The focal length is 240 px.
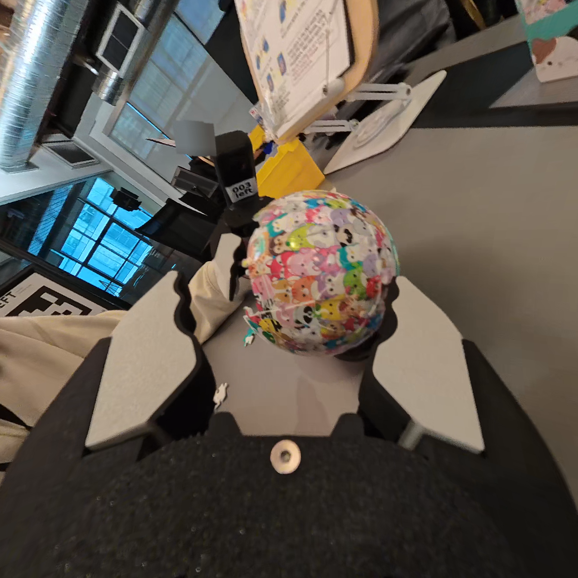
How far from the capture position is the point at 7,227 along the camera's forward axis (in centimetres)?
406.6

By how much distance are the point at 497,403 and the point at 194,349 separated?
3.39 inches

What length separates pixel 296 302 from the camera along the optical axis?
13.4 cm

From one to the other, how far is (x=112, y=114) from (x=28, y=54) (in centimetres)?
222.9

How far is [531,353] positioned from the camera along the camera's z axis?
0.127 meters

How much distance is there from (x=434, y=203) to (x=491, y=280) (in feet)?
0.380

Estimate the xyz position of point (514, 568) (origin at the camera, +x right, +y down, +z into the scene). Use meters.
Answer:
(0.034, 0.043, 0.037)

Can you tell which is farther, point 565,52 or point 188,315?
point 565,52

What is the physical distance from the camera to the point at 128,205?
11.751 feet

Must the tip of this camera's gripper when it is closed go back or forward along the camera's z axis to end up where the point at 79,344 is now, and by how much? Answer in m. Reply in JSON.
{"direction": "forward", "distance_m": 0.300}

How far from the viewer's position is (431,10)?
0.836 metres

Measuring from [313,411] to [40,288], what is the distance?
0.999 meters

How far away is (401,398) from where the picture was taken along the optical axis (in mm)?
64

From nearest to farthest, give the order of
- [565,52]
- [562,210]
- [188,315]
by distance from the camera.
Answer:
1. [188,315]
2. [562,210]
3. [565,52]

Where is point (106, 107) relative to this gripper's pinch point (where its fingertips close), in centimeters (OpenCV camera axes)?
(-312.4, -310.3, 400.6)

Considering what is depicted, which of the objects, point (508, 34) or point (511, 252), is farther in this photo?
point (508, 34)

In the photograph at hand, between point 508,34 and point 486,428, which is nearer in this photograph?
point 486,428

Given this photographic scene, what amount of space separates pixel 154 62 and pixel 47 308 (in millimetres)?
5220

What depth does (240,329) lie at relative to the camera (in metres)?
0.426

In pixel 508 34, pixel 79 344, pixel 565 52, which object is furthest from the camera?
pixel 79 344

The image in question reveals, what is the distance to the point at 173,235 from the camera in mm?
1403

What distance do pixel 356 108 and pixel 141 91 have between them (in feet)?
17.874

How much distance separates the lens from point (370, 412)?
7.3 cm

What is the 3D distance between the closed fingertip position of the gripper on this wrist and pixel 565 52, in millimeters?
295

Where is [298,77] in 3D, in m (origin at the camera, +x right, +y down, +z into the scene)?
(0.015, -0.339, 0.388)

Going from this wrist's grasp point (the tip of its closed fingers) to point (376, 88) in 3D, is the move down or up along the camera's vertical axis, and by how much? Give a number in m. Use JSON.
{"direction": "up", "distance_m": 0.309}

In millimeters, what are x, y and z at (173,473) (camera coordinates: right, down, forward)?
(-22, 35, 46)
